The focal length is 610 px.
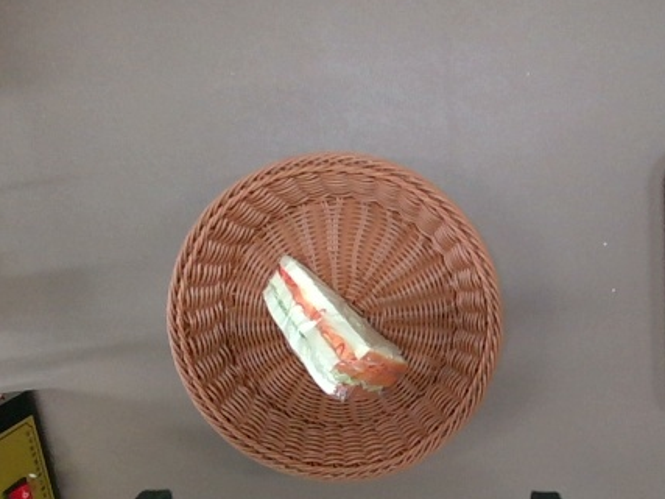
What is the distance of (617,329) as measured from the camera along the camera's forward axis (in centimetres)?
55.6

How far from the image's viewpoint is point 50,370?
0.621 metres

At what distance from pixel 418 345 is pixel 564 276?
6.10 inches

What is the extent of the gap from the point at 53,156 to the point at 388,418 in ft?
1.300

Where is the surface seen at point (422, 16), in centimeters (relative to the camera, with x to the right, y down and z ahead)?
(8.1, -20.6, 55.0)

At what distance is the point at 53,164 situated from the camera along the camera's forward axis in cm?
59.9

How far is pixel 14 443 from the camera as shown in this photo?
0.584m

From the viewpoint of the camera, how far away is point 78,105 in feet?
1.940

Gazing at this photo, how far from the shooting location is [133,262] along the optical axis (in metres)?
0.601

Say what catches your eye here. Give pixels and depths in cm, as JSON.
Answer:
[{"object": "sandwich", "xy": [327, 326], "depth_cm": 48.1}, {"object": "basket", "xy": [429, 237], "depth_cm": 55.1}]

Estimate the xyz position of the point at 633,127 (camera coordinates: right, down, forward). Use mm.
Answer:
(276, -113, 538)

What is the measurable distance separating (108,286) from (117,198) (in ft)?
0.276

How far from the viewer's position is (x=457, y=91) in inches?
21.76

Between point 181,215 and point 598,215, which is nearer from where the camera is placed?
point 598,215

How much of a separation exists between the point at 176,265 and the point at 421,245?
217 millimetres

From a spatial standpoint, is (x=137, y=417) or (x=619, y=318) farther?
(x=137, y=417)

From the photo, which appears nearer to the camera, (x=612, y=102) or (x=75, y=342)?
(x=612, y=102)

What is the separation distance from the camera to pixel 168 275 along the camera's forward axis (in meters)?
0.598
